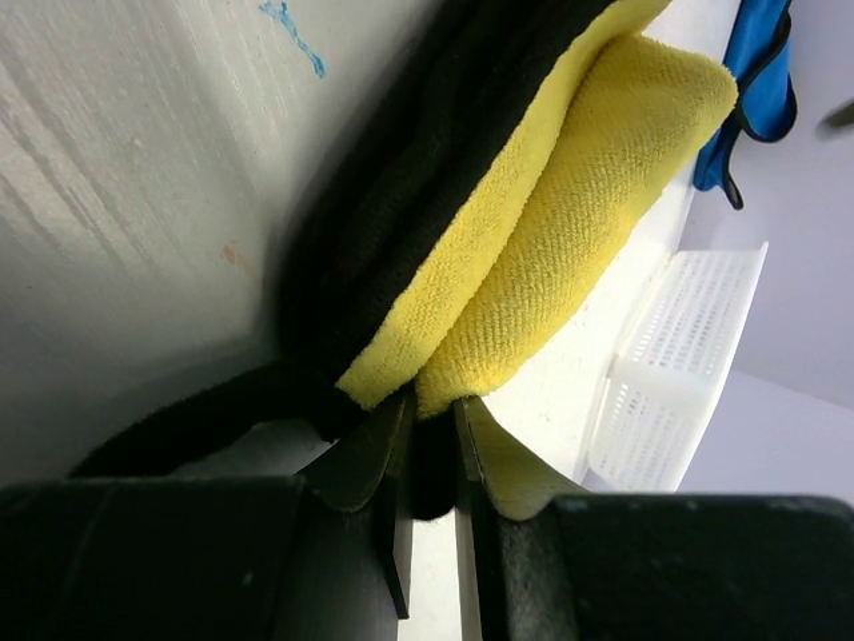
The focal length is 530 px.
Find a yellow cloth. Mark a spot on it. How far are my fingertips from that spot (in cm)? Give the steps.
Where the fingertips would meet: pixel (432, 392), depth ~ 14.9 cm
Yellow cloth: pixel (650, 100), depth ~ 14.1 cm
Ahead = object depth - fingertip depth = 14.1 - 14.9 = -0.8 cm
Right of the fingertips ~ 5.9 cm
Down from the fingertips ~ -8.0 cm
Total distance = sqrt(ahead**2 + right**2 + down**2) = sqrt((-0.8)**2 + 5.9**2 + (-8.0)**2) = 10.0 cm
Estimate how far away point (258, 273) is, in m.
0.095
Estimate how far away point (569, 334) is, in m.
0.335
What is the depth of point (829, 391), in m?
0.789
